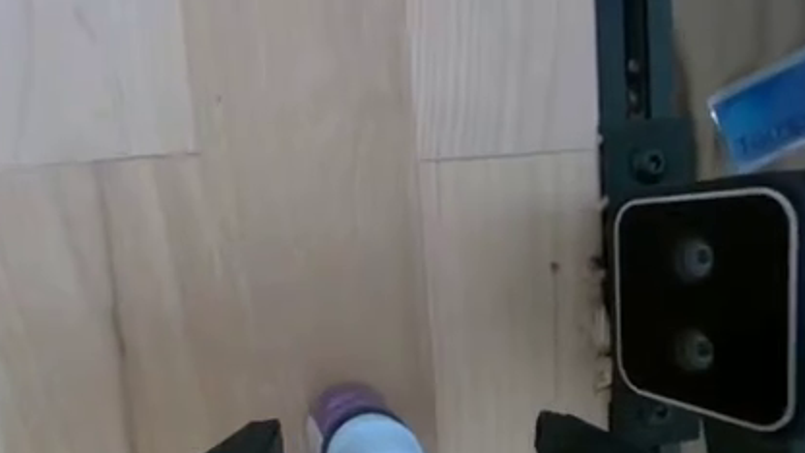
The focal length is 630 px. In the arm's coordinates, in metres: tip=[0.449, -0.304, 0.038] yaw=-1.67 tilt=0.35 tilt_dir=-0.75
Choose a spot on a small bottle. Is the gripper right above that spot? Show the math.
Small bottle: at (370, 452)
Spot straight below the gripper: (405, 431)
Offset right in the image ≈ -0.007 m
Offset up in the image ≈ -0.003 m
Image right, in the arm's axes = (cos(yaw), sin(yaw)) = (cos(-1.67), sin(-1.67)) = (-0.099, -0.995)
Image up, in the arm's axes = (-sin(yaw), cos(yaw)) = (0.995, -0.099)
Move = offset right · image right + offset up · image up = -0.007 · (-0.099, -0.995) + (-0.003) · (0.995, -0.099) = (-0.002, 0.007) m
Goal = tip + move = (0.449, -0.304) + (-0.002, 0.007) = (0.447, -0.297) m
Distance to move = √((-0.002)² + 0.007²) = 0.007 m
Lined up (within 0.02 m)? 0.007 < 0.02, so yes
